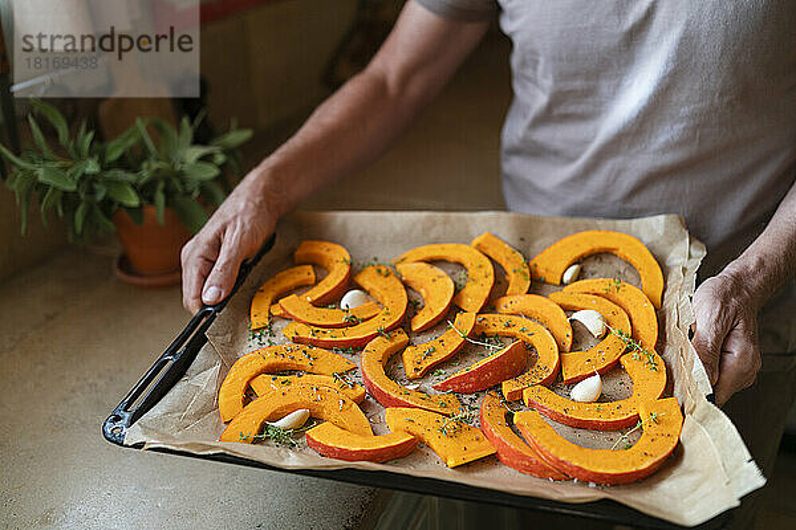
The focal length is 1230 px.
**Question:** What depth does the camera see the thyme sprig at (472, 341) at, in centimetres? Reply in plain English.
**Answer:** 106.8 cm.

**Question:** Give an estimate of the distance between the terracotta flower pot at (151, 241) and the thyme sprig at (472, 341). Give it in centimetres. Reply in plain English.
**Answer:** Best guess: 44.1 cm.

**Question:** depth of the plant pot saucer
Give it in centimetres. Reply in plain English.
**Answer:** Maybe 135.9 cm.

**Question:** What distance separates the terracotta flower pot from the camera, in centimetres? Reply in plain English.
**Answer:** Its depth is about 134.1 cm.

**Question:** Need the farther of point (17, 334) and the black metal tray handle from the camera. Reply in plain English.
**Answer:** Point (17, 334) is the more distant one.

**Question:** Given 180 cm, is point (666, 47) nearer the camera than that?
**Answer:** yep

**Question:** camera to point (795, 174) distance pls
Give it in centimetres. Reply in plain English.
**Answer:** Approximately 115.3 cm.

